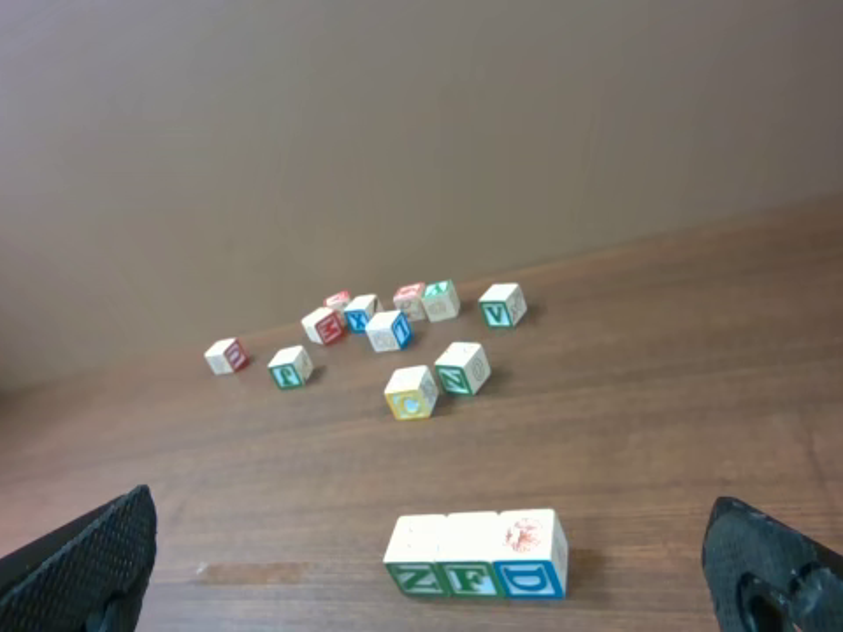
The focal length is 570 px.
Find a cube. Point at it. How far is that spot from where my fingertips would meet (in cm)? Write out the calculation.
Where the fingertips would meet: pixel (428, 523), depth ≈ 9.5 cm
Cube: pixel (461, 366), depth ≈ 44.1 cm
Ahead = object depth - fingertip depth = 44.1 - 9.5 = 34.6 cm
Right of the fingertips ≈ 2.4 cm
Down from the fingertips ≈ 0.5 cm
Total distance = √(ahead² + right² + down²) = √(34.6² + 2.4² + 0.5²) = 34.7 cm
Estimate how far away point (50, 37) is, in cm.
62.3
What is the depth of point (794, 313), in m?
0.40
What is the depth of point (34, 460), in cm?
65.0
